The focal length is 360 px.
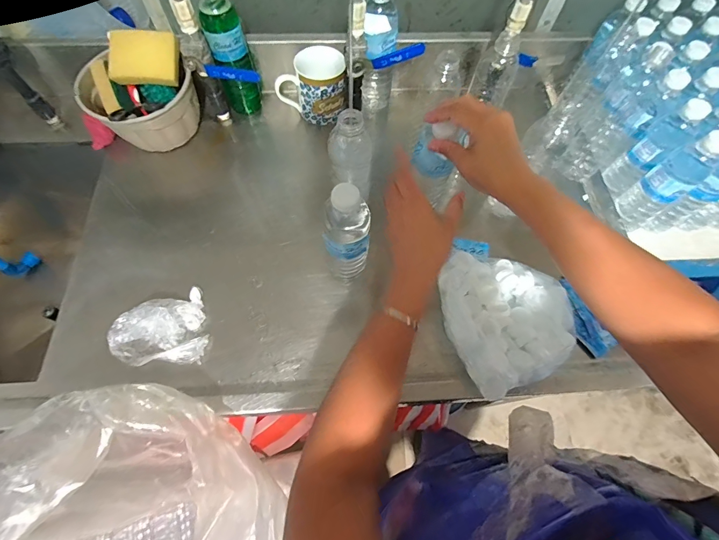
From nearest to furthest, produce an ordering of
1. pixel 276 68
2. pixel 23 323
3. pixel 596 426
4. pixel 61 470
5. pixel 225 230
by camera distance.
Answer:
1. pixel 61 470
2. pixel 225 230
3. pixel 276 68
4. pixel 23 323
5. pixel 596 426

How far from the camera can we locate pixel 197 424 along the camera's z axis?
42.2cm

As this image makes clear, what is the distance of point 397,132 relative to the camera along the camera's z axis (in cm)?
75.6

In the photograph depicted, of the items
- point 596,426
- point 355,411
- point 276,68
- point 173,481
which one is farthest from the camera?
point 596,426

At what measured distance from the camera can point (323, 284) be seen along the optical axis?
55.9 cm

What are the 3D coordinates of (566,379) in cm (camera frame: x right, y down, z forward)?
(29.0, 15.3, 50.4)

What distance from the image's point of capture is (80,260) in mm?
564

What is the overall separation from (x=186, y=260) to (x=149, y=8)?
1.497ft

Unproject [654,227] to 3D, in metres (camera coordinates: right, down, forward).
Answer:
(0.544, -0.079, 0.663)

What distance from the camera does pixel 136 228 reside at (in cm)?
60.8

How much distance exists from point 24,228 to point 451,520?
124.7 centimetres

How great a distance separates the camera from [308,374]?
507 mm

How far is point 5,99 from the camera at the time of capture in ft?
2.313

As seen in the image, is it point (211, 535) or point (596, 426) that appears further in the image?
point (596, 426)

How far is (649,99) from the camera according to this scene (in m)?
0.561

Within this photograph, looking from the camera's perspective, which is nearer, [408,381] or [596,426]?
[408,381]

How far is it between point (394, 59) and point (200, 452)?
1.979ft

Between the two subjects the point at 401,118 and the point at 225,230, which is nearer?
the point at 225,230

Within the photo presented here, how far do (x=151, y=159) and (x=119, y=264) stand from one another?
225 mm

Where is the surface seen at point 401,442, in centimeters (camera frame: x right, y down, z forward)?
(14.6, 60.6, 126.6)

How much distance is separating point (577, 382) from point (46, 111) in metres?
0.990

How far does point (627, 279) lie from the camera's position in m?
0.337

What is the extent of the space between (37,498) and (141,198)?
17.74 inches
